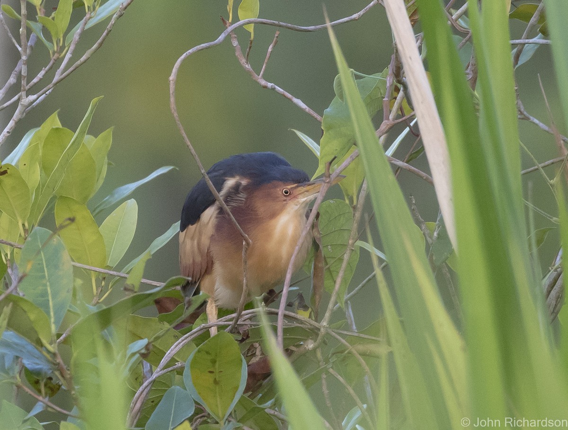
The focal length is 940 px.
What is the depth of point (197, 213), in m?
0.91
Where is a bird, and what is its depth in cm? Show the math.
Position in the image: (257, 215)
Edge pixels: (185, 303), (286, 162)
Span in pixels = √((286 − 185)² + (303 − 162)²) = 173 px
Actual span ≈ 15.5 cm
Depth = focal length × actual span / span in pixels = 940 × 15.5 / 173 = 84.2 cm
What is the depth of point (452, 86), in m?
0.33
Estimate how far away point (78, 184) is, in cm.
63.1
